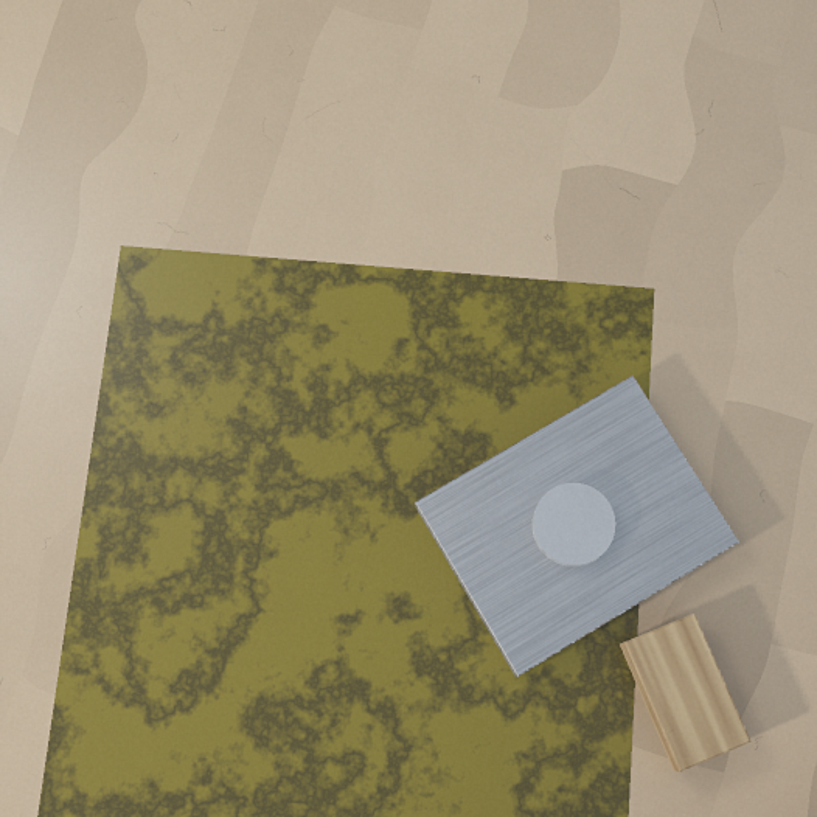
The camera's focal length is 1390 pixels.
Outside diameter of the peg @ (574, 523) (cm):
3
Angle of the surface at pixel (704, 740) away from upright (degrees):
90
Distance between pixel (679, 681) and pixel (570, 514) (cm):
8
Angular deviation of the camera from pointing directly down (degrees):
13
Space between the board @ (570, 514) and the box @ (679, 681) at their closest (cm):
1
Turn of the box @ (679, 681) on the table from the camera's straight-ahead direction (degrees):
17
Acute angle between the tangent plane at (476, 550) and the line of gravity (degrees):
90
